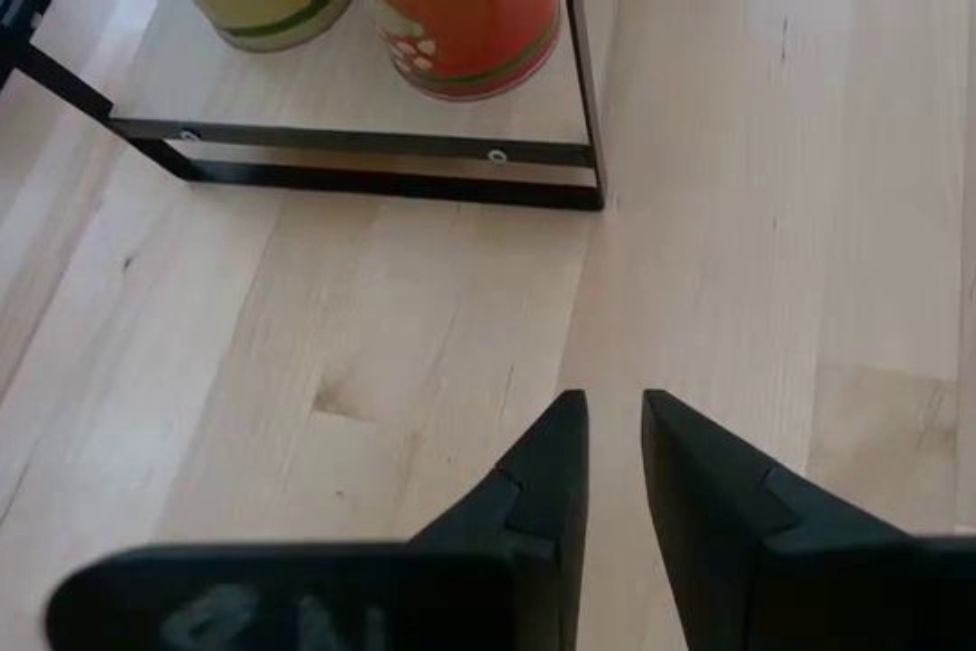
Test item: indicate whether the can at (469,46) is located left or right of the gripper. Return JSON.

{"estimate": "left"}

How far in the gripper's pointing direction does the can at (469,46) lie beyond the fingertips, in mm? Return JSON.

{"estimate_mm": 114}

